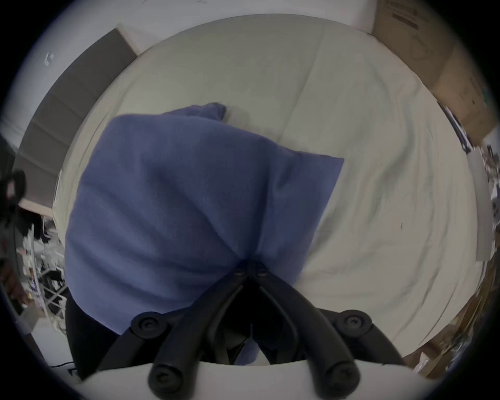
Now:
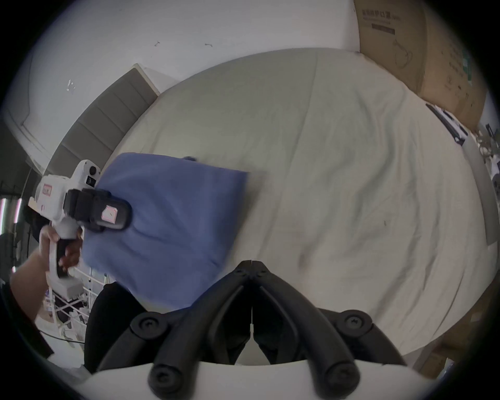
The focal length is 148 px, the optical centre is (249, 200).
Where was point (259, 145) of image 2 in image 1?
[239, 98]
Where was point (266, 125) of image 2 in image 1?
[252, 75]
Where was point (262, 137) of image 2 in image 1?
[245, 89]
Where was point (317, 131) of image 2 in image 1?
[324, 90]
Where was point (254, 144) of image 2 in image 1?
[232, 97]
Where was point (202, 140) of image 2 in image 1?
[167, 94]
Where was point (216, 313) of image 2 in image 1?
on the gripper
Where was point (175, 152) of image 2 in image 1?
[135, 112]
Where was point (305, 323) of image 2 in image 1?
on the gripper
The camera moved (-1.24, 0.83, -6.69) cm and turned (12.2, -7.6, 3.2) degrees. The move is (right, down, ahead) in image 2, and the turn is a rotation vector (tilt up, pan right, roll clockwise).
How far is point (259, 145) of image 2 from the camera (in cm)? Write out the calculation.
Same point in image 1: (239, 98)
Lens distortion: too large to triangulate
Estimated depth: about 22.0 cm
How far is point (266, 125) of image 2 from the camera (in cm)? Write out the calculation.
Same point in image 1: (252, 75)
Lens distortion: too large to triangulate
Estimated depth: about 23.8 cm
